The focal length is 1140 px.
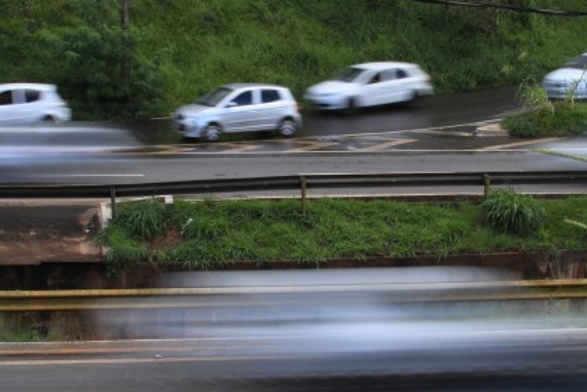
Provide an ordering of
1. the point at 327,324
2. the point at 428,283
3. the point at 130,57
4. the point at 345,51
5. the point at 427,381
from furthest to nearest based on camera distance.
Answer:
the point at 345,51, the point at 130,57, the point at 428,283, the point at 327,324, the point at 427,381

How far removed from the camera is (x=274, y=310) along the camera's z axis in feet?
47.7

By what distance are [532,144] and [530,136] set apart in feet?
3.49

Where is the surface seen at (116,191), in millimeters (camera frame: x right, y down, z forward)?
(-2824, -68, 18609)

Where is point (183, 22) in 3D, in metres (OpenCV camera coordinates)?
(-3.54, -5.59, 37.18)

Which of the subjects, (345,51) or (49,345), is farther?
(345,51)

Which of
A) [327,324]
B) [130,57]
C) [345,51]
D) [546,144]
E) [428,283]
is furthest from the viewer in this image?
[345,51]

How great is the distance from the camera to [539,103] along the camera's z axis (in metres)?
28.2

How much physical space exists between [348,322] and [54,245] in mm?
6174

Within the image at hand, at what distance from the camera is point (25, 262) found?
17.7m

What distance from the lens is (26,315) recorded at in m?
16.0

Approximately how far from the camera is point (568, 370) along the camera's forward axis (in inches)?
470

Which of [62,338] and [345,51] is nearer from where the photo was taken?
[62,338]

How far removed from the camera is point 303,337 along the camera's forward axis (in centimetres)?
1353

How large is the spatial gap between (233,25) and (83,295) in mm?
24339

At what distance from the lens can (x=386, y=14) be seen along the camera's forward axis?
131ft

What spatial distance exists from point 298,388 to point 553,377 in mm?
2637

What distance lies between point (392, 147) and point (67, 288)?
11.1m

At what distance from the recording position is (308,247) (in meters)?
18.2

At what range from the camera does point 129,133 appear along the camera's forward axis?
26.9m

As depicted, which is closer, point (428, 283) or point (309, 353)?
point (309, 353)

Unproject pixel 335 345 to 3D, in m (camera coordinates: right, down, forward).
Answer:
(0.48, 1.70, 13.04)

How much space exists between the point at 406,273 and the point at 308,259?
1.56m
